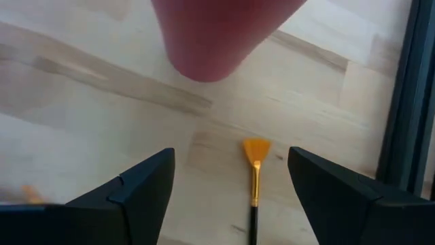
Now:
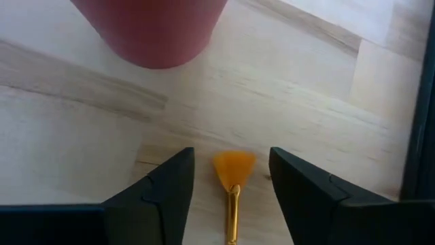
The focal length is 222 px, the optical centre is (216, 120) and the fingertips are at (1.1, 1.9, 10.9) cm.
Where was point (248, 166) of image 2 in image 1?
[266, 149]
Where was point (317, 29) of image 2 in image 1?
[315, 54]
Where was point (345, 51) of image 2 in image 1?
[336, 69]
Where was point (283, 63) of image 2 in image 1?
[291, 78]
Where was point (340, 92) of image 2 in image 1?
[332, 100]
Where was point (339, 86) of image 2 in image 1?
[331, 95]
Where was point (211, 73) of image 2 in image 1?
[242, 85]
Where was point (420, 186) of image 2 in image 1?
[390, 168]
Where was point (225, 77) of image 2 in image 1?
[252, 88]
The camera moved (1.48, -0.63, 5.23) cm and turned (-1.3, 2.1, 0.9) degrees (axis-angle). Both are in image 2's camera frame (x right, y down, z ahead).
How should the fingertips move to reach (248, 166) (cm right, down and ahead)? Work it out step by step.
Same point in image 1: (266, 149)
Lens distortion: small
Without the rotation = (266, 149) rotated by (1.3, -2.1, -0.9) degrees = (258, 143)
Disparity in y = 143 - 166 = -23 px
Pixels from centre = 143 - 120 = 23 px
Depth = (focal length * move down - pixels from centre * move ahead) / disparity = (222 * (-0.63) - 23 * 5.23) / (-23) = (-139.86 - 120.29) / (-23) = -260.15 / (-23) = 11.3 cm
Right of the camera = (x - centre x) * depth / focal length = (248 - 216) * 11.3 / 222 = 1.6 cm
Down from the camera = (y - centre y) * depth / focal length = (166 - 120) * 11.3 / 222 = 2.3 cm
Offset = (right, down, depth) - fingertips = (1.6, 2.3, 11.3) - (1.1, 1.9, 10.9) = (0.5, 0.4, 0.4) cm
If I closed now, would that point be between the fingertips? yes
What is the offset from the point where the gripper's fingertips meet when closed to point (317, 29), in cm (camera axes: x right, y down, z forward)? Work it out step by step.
Same point in image 1: (315, 54)
Lens distortion: small
Without the rotation = (315, 54) rotated by (1.3, -2.1, -0.9) degrees = (305, 48)
Disparity in y = 48 - 29 = 19 px
Pixels from centre = 48 - 120 = -72 px
Depth = (focal length * move down - pixels from centre * move ahead) / disparity = (222 * (-0.63) - (-72) * 5.23) / 19 = (-139.86 - (-376.56)) / 19 = 236.7 / 19 = 12.5 cm
Right of the camera = (x - centre x) * depth / focal length = (317 - 216) * 12.5 / 222 = 5.7 cm
Down from the camera = (y - centre y) * depth / focal length = (29 - 120) * 12.5 / 222 = -5.1 cm
Offset = (right, down, depth) - fingertips = (5.7, -5.1, 12.5) - (1.1, 1.9, 10.9) = (4.6, -7.0, 1.6) cm
If I closed now, would that point be between the fingertips? no
